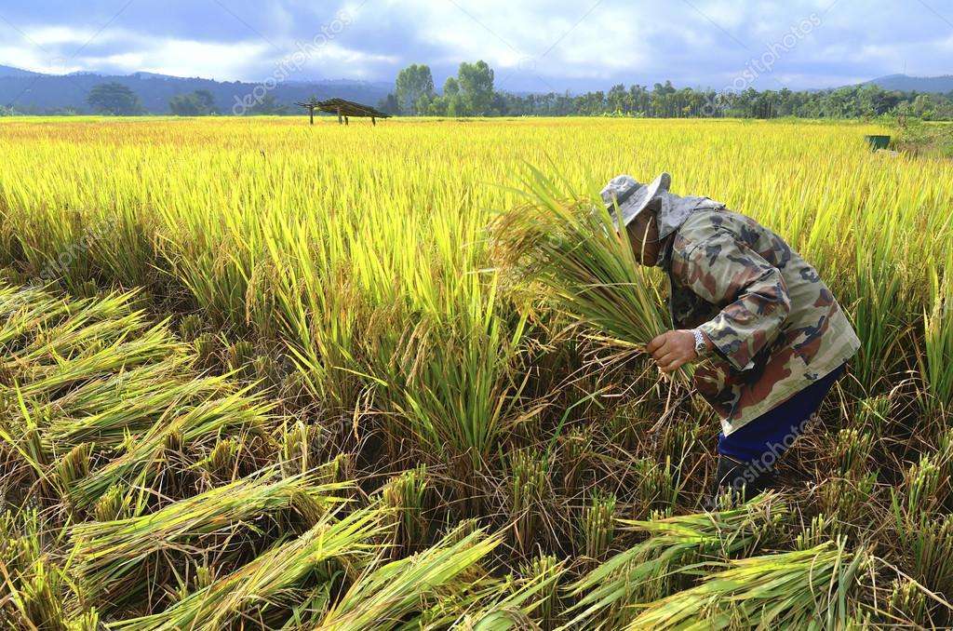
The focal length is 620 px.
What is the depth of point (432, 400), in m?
1.849
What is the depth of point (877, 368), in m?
2.055
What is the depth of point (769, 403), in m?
1.719
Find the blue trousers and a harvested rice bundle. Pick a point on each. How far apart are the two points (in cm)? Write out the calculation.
Blue trousers: pixel (777, 424), depth ≈ 179.0 cm
Harvested rice bundle: pixel (185, 528), depth ≈ 164.3 cm
Difference in the image plane ≈ 166.7 cm
Depth difference = 179.0 − 164.3 = 14.7 cm
Straight-line distance = √(difference in the image plane² + depth difference²) = √(166.7² + 14.7²) = 167.3 cm
